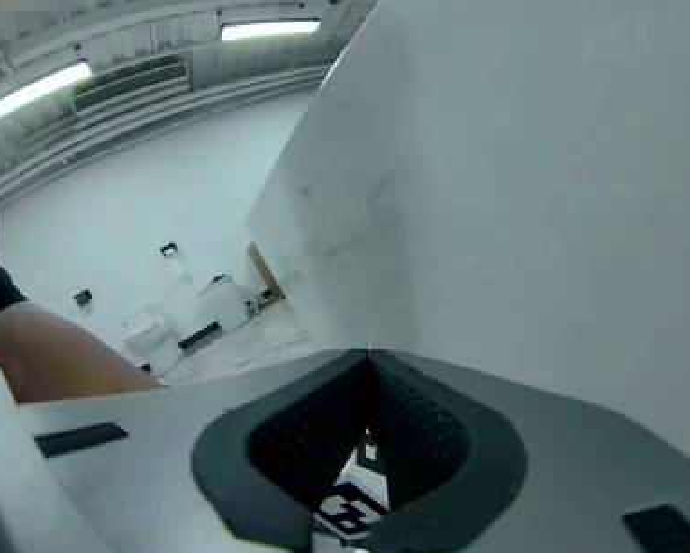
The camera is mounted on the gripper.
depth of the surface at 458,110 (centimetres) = 13.7
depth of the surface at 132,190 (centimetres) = 274.2
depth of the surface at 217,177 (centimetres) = 314.9
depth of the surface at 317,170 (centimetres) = 30.7
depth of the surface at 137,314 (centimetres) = 280.3
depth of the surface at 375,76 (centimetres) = 17.3
